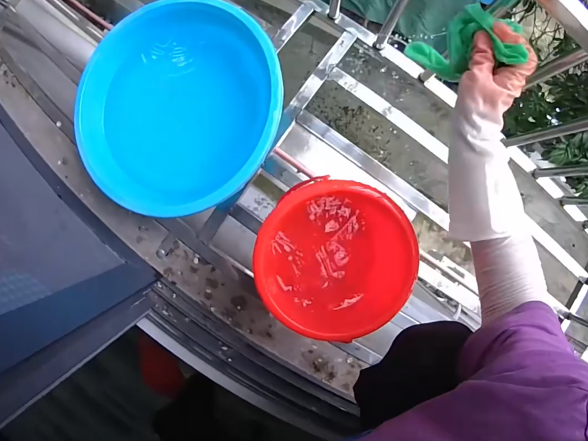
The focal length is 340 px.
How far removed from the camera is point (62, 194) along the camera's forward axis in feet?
1.68

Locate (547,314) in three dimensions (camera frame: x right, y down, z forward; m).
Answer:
(0.229, 0.098, 0.245)

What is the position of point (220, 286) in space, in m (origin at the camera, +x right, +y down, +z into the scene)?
(-0.127, 0.118, 0.583)

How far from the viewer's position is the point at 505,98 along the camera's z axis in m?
0.27

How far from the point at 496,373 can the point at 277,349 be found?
441 millimetres

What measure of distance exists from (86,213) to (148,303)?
195mm

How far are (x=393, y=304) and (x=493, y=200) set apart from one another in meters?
0.18

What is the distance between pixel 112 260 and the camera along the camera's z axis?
490 millimetres

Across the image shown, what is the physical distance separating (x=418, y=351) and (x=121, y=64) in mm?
565

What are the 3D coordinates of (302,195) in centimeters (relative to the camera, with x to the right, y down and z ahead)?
(1.0, -3.0, 41.1)

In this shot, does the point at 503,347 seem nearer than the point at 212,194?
Yes

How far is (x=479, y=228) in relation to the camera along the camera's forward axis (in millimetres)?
308

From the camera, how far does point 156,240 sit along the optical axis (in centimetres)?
57.8

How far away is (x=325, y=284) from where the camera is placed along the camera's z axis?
49.1 centimetres

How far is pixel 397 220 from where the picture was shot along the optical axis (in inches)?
16.39

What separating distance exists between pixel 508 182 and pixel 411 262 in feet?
0.53

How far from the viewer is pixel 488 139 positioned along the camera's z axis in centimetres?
28.6

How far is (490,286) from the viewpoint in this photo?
0.31 m

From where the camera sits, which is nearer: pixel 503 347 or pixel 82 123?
pixel 503 347

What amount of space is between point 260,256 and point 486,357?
0.897 ft
